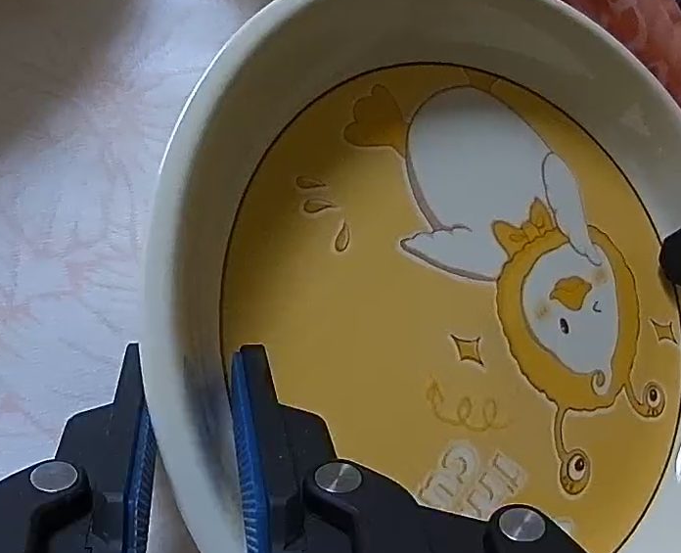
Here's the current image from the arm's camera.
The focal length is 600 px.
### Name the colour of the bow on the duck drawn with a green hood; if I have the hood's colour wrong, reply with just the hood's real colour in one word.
Yellow

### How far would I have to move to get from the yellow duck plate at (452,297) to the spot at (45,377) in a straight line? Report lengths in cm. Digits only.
10.4

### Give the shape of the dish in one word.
Round

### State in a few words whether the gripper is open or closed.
Open, around the rim

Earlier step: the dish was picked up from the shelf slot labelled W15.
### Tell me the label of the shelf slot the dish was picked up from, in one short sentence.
The dish was picked up from slot W15.

